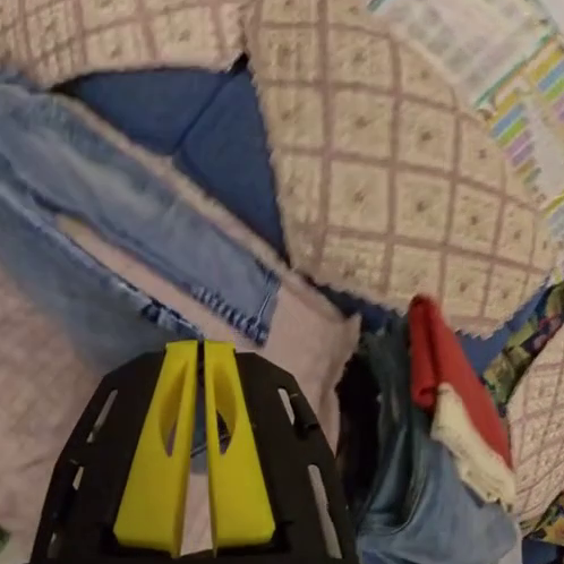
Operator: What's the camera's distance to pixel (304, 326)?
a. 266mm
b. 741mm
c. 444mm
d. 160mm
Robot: b. 741mm
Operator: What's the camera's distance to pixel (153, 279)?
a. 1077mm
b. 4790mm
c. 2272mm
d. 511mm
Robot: d. 511mm
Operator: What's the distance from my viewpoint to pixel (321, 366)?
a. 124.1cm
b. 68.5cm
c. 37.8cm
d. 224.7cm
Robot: b. 68.5cm
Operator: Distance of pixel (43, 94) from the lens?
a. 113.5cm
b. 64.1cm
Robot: b. 64.1cm
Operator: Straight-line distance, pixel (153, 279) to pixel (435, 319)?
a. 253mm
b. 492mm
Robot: b. 492mm
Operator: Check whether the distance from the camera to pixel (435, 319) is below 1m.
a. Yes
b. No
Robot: a. Yes
